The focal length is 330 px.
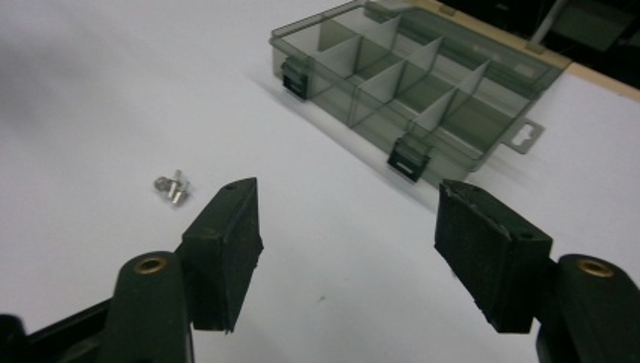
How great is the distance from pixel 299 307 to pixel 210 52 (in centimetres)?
25.9

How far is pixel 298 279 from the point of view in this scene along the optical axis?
0.187 m

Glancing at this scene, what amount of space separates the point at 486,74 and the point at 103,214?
1.046 ft

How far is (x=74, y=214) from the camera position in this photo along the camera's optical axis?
0.645 feet

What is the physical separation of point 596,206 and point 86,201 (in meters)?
0.359

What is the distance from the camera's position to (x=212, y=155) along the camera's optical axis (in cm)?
23.7

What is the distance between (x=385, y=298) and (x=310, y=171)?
100 millimetres

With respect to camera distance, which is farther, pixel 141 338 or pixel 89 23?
pixel 89 23

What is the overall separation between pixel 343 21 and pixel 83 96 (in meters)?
0.244

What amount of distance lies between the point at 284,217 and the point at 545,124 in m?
0.264

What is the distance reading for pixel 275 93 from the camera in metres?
0.290

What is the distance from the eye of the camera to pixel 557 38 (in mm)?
1377

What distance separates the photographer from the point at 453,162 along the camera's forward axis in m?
0.212

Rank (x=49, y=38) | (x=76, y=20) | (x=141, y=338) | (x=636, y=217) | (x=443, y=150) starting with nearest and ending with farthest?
1. (x=141, y=338)
2. (x=443, y=150)
3. (x=636, y=217)
4. (x=49, y=38)
5. (x=76, y=20)

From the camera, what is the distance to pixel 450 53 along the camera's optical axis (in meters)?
0.307

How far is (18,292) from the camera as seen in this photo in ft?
0.545

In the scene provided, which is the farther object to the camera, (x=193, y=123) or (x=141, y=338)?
(x=193, y=123)

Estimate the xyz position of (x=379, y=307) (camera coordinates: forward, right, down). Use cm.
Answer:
(18.2, 3.3, 7.0)

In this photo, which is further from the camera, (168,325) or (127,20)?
(127,20)

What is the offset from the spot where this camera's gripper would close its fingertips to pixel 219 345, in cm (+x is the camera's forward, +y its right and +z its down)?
(4.9, -5.8, 7.5)

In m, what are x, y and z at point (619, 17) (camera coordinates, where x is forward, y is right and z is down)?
(1.178, 1.079, -0.588)

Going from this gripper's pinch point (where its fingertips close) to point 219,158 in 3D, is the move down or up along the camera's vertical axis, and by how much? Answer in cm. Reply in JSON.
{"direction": "up", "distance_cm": 2.3}

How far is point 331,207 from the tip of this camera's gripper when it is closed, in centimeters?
10.8

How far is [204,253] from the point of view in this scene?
0.066 m

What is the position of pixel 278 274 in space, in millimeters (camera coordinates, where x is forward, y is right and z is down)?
(187, -23, 53)

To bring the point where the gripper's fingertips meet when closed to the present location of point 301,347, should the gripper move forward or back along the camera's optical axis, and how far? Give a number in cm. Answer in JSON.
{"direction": "forward", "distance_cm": 5.2}

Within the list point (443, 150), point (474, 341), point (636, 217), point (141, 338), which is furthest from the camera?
point (636, 217)
